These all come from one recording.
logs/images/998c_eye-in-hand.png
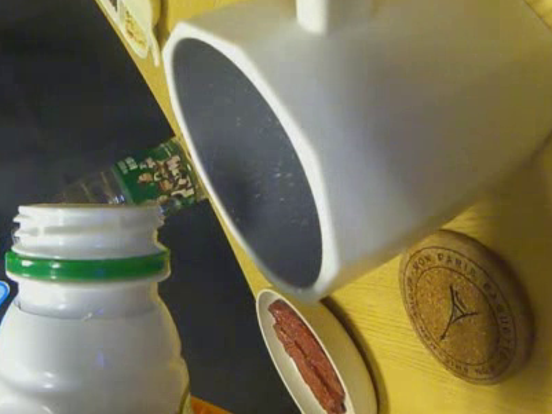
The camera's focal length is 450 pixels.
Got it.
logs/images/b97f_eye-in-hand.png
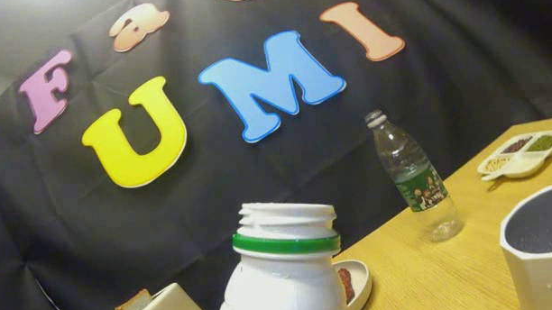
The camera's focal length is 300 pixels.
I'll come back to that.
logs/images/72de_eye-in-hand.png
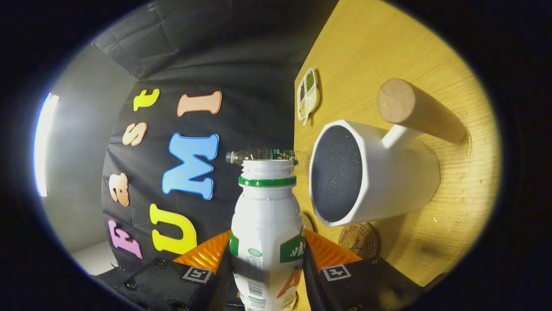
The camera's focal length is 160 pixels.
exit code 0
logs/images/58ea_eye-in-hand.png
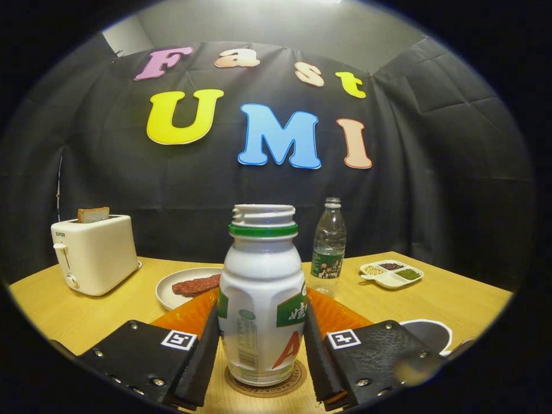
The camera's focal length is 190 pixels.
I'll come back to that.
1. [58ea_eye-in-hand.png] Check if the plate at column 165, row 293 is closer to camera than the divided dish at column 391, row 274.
yes
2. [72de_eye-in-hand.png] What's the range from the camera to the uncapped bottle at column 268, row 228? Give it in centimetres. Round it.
Roughly 9 centimeters.
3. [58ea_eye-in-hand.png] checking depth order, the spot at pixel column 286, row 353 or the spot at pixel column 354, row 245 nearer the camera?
It's the spot at pixel column 286, row 353.
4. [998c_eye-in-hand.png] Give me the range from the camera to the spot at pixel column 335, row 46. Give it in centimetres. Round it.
About 8 centimeters from the camera.
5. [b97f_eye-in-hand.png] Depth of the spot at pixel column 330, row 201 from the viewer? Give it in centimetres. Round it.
Somewhere near 71 centimeters.
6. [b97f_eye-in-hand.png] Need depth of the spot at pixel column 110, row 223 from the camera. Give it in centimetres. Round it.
71 centimeters.
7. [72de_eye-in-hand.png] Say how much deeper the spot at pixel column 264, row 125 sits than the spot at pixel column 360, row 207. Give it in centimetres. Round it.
Around 68 centimeters, I think.
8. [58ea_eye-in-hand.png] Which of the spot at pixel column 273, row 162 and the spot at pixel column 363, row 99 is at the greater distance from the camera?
That would be the spot at pixel column 363, row 99.
